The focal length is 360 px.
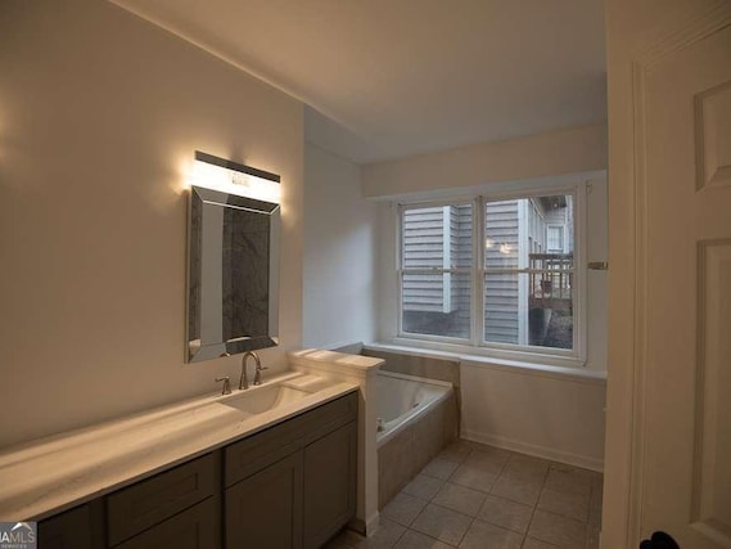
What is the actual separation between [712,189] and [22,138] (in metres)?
2.07

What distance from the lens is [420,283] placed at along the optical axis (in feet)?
13.3

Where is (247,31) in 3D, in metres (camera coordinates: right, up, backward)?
(-0.58, 1.19, -1.74)

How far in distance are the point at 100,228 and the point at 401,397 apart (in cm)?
281

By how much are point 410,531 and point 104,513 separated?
1678mm

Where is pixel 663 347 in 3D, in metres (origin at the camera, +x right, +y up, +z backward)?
(0.67, -0.16, -0.80)

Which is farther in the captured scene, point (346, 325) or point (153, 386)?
point (346, 325)

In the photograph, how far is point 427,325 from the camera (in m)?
4.03

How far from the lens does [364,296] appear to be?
3957mm

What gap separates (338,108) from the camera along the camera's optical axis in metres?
2.57

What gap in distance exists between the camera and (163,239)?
5.65 feet

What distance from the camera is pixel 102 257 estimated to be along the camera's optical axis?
1.51m

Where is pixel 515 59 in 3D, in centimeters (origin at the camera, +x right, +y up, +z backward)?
(83, 119, -198)

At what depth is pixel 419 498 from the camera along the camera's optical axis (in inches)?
95.8

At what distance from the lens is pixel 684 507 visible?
2.47 ft

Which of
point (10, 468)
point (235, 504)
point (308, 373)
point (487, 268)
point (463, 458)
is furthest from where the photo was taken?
point (487, 268)

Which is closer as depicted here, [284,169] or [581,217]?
[284,169]

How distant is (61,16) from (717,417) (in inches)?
93.7

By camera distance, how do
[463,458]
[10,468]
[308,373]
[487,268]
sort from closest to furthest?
[10,468] < [308,373] < [463,458] < [487,268]

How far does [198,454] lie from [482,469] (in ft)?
7.59

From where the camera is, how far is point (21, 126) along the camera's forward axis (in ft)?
4.28

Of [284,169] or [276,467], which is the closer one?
[276,467]

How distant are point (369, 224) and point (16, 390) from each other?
3180 millimetres
